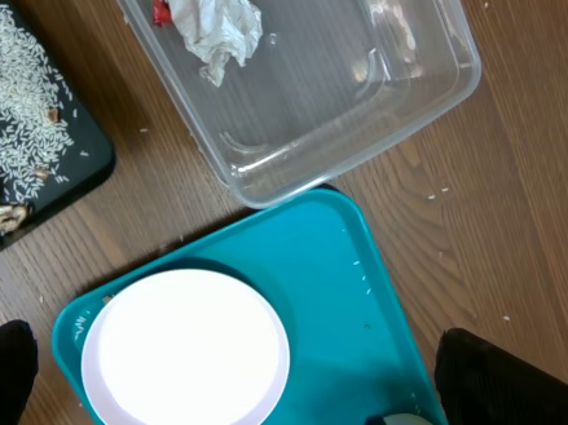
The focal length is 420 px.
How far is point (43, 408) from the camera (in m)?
0.388
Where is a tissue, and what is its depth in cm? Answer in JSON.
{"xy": [215, 14], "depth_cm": 29.8}
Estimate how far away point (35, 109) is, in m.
0.338
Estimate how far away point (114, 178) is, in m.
0.360
